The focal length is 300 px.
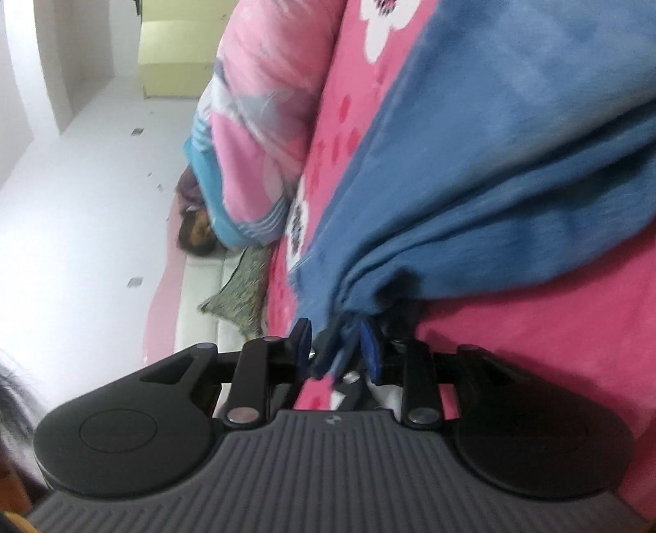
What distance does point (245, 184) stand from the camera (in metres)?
0.729

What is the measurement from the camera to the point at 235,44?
0.529 m

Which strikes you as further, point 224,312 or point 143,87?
point 143,87

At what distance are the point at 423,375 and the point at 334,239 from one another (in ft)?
0.752

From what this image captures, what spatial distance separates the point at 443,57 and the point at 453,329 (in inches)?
5.73

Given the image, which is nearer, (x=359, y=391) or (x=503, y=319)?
(x=503, y=319)

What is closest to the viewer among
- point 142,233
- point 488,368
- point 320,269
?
point 488,368

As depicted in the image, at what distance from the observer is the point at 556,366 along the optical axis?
0.081 meters

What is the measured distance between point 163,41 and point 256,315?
2059mm

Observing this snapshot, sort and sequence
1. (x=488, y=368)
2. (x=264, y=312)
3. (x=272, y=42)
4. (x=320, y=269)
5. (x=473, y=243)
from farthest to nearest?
(x=264, y=312) → (x=272, y=42) → (x=320, y=269) → (x=473, y=243) → (x=488, y=368)

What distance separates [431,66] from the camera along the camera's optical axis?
145 millimetres

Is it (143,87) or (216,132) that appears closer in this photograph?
(216,132)

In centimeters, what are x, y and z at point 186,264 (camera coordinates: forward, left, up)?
(136.9, 71.0, -5.0)

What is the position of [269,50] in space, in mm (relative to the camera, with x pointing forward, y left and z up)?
(492, 124, 396)

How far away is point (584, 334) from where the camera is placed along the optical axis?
2.87 inches

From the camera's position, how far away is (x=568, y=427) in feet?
0.133

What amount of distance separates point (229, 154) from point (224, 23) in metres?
1.684

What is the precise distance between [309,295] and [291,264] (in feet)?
1.402

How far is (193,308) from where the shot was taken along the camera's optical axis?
4.177 feet

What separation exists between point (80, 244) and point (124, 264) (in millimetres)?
358

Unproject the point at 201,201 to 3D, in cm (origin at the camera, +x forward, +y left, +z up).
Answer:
(126.4, 58.4, 23.3)

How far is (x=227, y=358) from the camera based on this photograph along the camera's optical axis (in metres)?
0.089

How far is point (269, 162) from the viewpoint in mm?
701
